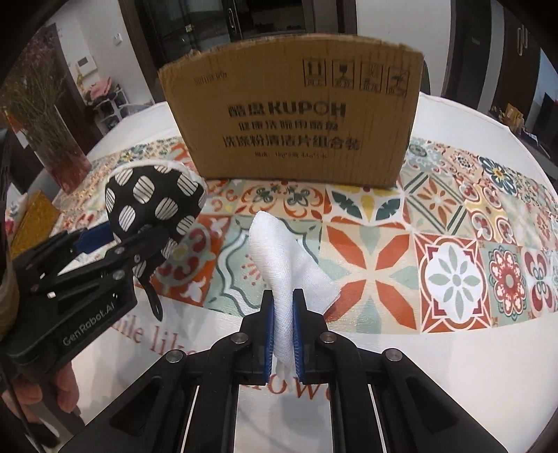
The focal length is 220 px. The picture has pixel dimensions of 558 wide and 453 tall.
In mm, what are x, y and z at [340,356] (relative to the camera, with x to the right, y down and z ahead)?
(20, 40, 65)

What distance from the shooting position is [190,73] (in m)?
0.132

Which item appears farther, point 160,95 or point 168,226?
point 160,95

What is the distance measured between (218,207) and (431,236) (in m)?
0.228

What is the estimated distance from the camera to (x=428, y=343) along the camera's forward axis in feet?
0.420

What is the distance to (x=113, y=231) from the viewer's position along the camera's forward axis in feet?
0.400

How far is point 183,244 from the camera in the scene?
0.209m

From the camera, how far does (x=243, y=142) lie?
0.641 ft

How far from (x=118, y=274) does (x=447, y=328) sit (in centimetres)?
23.1

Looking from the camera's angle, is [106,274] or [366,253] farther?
[366,253]

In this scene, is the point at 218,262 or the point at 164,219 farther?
the point at 218,262

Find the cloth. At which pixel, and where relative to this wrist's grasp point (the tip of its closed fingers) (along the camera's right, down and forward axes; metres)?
[286,265], offset (0.001, -0.022, -0.006)

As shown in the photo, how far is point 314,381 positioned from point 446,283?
162 millimetres

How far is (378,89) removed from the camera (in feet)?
0.402

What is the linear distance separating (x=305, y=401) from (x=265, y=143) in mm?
224

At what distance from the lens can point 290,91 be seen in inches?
5.58

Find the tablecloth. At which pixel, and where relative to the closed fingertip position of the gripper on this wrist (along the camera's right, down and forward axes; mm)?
(384, 251), offset (90, -26, 48)

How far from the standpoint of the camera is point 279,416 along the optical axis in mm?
117

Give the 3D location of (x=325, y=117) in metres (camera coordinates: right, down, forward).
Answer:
(0.036, -0.102, 0.157)
